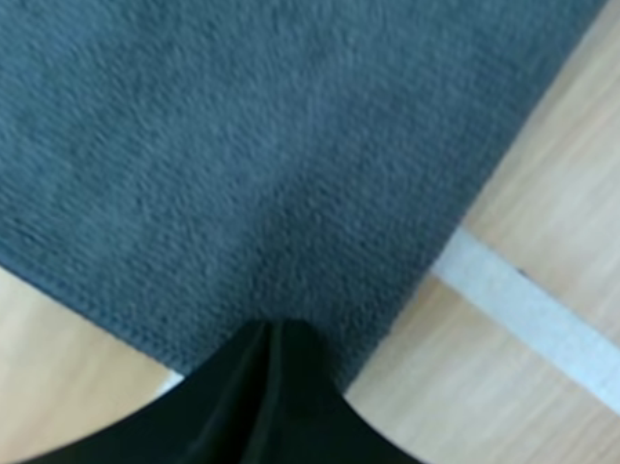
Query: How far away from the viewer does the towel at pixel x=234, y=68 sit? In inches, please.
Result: 4.3 in
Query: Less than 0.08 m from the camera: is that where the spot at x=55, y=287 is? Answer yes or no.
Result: no
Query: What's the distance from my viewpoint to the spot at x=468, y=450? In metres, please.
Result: 0.127 m
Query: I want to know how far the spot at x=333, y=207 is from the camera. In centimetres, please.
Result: 11.2 cm
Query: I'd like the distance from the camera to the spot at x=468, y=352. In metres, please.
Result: 0.122 m
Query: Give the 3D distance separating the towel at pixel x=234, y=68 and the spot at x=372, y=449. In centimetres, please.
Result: 7.9 cm
